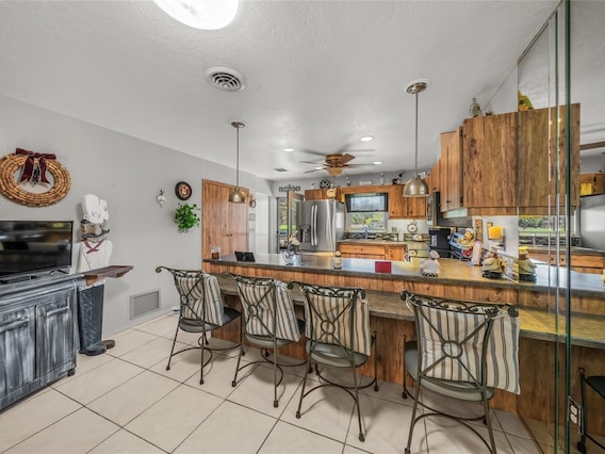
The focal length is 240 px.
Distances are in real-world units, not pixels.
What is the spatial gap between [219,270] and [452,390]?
104 inches

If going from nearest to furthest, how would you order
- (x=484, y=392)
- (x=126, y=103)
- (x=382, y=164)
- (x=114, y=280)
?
(x=484, y=392)
(x=126, y=103)
(x=114, y=280)
(x=382, y=164)

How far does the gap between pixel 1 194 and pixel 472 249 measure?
4.76m

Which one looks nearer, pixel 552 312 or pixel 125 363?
pixel 552 312

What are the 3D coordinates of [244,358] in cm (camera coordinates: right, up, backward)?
(-63, -143, -264)

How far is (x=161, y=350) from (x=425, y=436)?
8.97ft

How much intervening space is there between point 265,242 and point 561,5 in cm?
628

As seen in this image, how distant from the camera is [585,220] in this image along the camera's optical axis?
56.4 inches

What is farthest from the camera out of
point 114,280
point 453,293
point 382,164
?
point 382,164

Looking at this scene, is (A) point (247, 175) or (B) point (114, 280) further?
(A) point (247, 175)

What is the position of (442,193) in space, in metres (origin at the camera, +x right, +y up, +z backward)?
(1.46, 0.35, -2.54)

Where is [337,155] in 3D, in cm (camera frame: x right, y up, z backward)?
(56, 117, -395)

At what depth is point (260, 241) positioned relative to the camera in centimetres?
661

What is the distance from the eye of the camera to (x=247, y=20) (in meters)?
1.40

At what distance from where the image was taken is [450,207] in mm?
2252

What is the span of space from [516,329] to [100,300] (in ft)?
12.5

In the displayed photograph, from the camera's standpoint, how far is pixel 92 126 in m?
2.94

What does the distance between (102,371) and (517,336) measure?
3.45 metres

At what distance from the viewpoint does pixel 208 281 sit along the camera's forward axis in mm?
2192

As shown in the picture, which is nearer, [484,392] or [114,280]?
[484,392]

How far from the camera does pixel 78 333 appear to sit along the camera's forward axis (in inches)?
104

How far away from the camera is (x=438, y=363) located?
4.87 ft

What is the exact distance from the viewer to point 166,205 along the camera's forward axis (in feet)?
12.8
